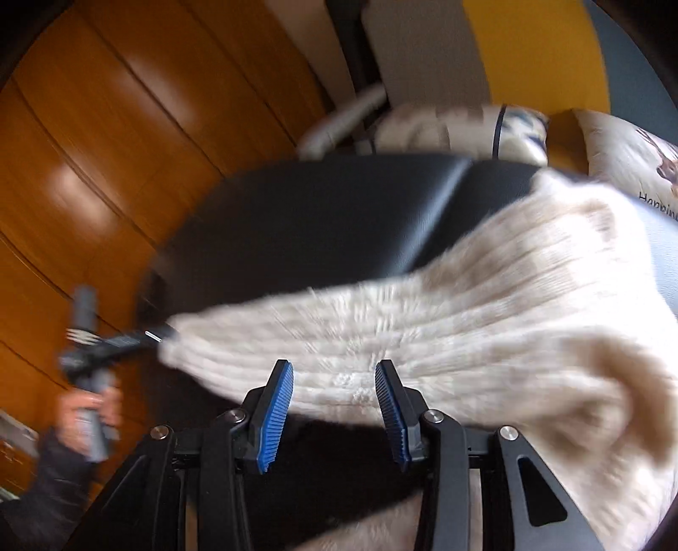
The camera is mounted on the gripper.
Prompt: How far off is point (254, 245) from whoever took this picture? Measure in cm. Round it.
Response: 43 cm

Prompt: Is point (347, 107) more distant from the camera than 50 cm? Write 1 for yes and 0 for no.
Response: 1

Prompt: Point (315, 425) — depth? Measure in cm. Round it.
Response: 21 cm

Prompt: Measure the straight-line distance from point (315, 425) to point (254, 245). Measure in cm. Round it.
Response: 33 cm

